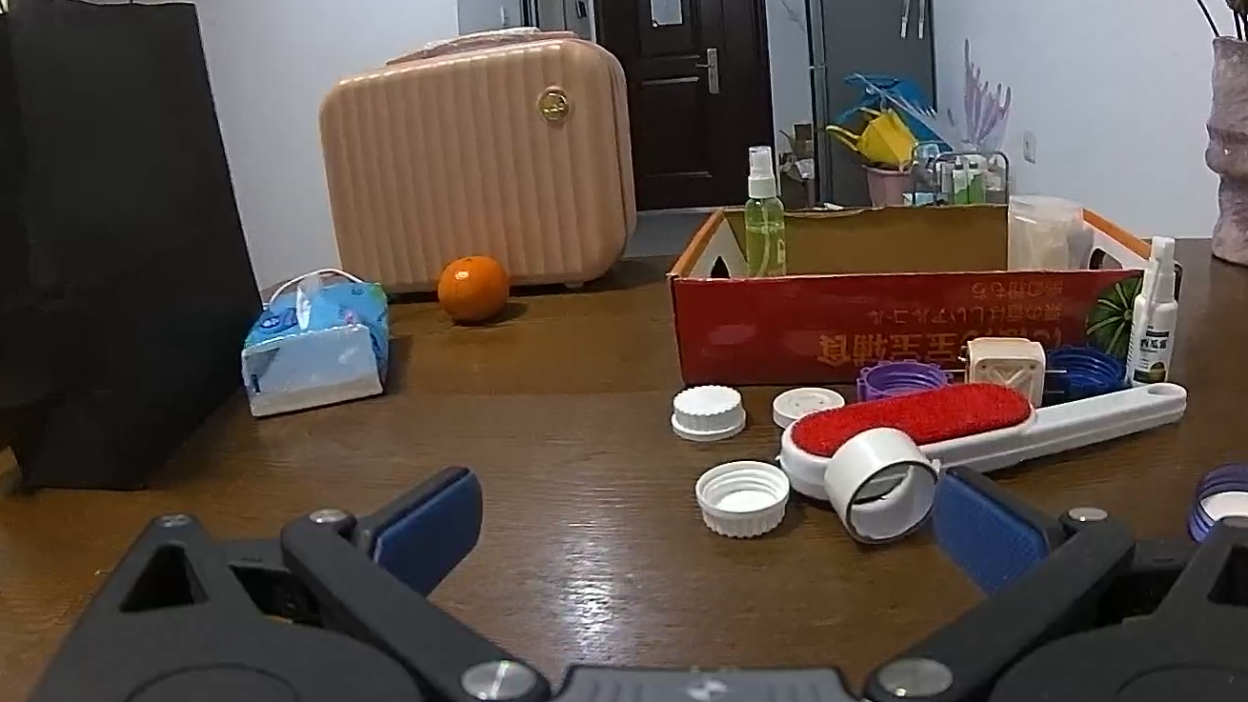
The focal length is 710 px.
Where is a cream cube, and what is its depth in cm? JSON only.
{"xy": [1004, 365], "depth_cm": 35.7}
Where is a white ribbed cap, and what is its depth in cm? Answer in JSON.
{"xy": [741, 498], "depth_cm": 30.3}
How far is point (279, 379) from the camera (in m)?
0.428
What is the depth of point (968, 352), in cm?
37.3
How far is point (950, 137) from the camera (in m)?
2.523
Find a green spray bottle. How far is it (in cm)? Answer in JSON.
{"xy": [767, 220], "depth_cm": 58.5}
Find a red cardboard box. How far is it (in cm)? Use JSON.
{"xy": [894, 318], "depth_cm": 41.3}
